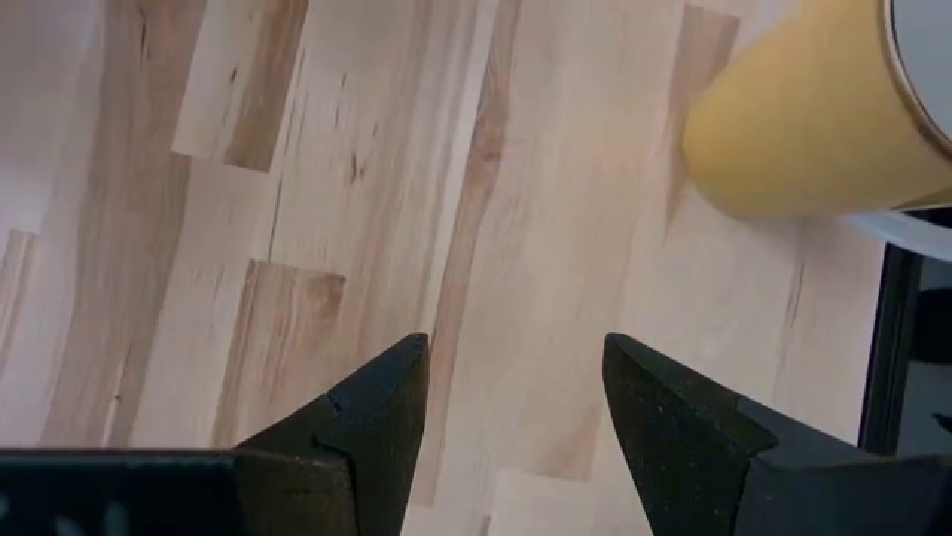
[request] Compute the x-y correction (tool frame, no approach) needed to point the gripper at the yellow ceramic mug.
[reply] Before approaching the yellow ceramic mug, the arm must first move 10.3 cm right and 4.5 cm up.
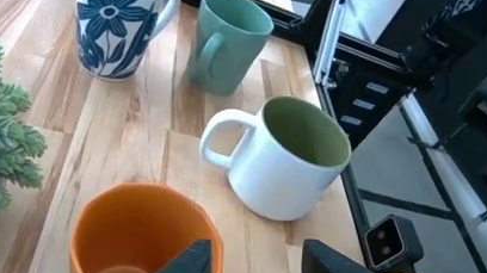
[request] Compute the x-y correction (tool frame, no approach) needed to point the gripper at the green mug at pixel 233,31.
[reply] Before approaching the green mug at pixel 233,31, the arm must first move 0.4 cm left and 7.5 cm up.
